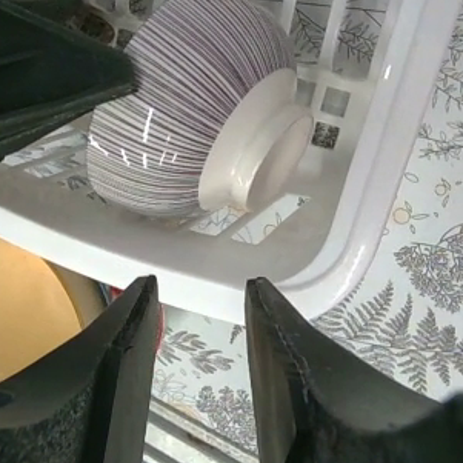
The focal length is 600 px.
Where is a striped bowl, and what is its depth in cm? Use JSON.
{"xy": [189, 120], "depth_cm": 22.8}
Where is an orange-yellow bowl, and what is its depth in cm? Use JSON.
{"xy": [22, 305], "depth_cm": 34.0}
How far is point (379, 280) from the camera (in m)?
0.36
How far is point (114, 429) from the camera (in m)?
0.08
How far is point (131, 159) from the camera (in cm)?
23.5
